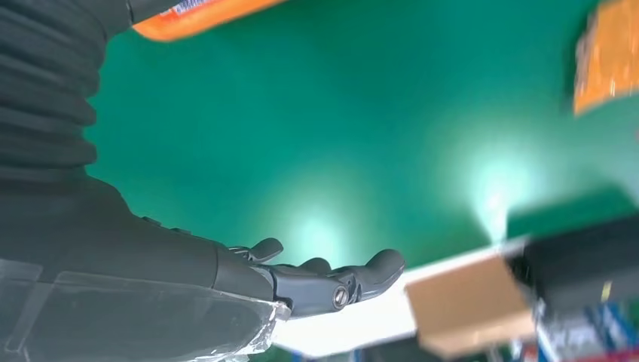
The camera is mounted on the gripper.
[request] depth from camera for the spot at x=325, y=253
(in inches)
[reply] About 22.2 inches
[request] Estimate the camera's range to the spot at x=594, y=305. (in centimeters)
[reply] About 65.4 centimeters
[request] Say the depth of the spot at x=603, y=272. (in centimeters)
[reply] About 56.2 centimeters
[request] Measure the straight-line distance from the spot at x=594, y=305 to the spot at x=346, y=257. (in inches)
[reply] About 20.8 inches
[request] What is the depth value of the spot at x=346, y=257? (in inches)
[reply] About 22.9 inches
